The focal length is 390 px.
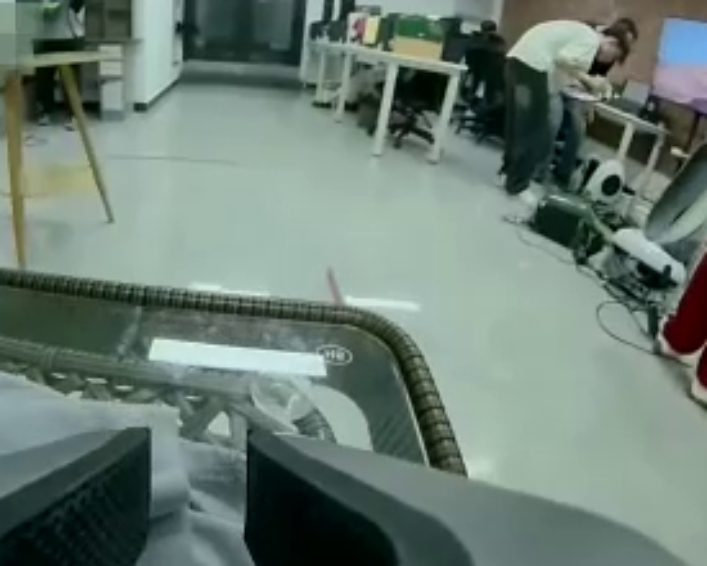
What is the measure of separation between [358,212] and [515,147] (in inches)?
52.89

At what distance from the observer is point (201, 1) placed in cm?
414.5

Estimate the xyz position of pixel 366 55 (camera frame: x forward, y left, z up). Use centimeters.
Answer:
(284.2, -19.8, 172.9)

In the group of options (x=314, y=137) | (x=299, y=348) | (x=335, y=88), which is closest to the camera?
(x=299, y=348)

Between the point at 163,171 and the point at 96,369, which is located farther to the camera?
the point at 163,171

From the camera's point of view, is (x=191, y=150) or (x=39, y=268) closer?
(x=39, y=268)

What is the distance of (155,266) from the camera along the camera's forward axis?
1.260 meters

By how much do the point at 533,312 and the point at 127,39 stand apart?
351.1cm

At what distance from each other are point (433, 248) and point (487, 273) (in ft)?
0.867

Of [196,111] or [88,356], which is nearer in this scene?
[88,356]

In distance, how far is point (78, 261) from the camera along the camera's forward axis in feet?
3.778

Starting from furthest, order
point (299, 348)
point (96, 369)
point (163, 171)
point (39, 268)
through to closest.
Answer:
point (163, 171) > point (39, 268) > point (299, 348) > point (96, 369)

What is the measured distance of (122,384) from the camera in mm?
155

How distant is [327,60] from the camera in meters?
4.453

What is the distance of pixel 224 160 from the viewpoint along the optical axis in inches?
90.82

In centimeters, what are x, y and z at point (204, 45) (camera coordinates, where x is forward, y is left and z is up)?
(446.1, 180.3, 326.2)

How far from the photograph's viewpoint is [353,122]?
3857 mm

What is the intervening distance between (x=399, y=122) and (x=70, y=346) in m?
3.761

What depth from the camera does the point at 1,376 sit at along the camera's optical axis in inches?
4.77

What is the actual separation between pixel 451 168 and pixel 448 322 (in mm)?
1993

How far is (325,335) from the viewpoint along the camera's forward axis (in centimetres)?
21.5

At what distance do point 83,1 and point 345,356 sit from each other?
10.869 ft

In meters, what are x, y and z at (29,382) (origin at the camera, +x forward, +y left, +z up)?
(0.128, 0.135, -0.048)
